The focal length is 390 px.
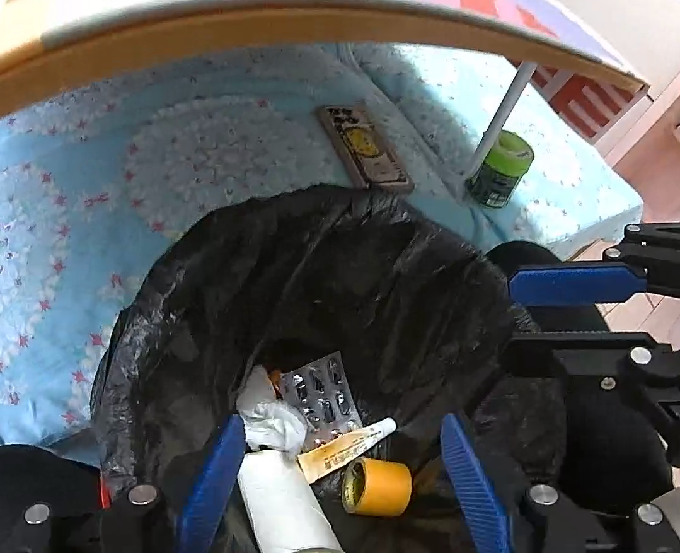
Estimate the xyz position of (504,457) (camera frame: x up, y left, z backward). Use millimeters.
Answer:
(-45, -42, -84)

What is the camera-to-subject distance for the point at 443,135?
0.54 meters

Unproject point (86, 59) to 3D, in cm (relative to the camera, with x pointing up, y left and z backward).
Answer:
(6.1, 6.7, -7.5)

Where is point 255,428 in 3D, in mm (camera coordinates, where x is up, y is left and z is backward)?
(-108, 62, -259)

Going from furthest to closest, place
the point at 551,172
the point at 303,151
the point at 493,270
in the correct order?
the point at 551,172 → the point at 303,151 → the point at 493,270

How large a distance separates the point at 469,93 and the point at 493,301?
0.57m

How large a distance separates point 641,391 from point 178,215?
1.197 feet

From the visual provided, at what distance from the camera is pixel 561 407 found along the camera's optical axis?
0.622 ft

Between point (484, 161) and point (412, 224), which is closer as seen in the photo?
point (412, 224)

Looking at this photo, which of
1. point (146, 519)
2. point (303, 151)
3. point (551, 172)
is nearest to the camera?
point (146, 519)

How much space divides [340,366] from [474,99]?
56.5 cm

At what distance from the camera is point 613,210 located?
62.9 cm

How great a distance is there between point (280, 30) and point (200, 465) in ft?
0.41

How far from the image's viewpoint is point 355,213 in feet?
0.64

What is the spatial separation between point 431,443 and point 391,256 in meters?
0.14

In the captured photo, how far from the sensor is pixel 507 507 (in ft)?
0.22

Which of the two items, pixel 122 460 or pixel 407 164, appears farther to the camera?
pixel 407 164

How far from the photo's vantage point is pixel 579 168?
0.65m

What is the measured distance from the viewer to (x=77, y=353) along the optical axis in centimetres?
26.7

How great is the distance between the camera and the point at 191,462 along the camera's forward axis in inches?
3.33

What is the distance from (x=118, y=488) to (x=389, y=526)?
8.06 inches

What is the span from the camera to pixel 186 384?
0.18m

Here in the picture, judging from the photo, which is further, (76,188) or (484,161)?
(484,161)
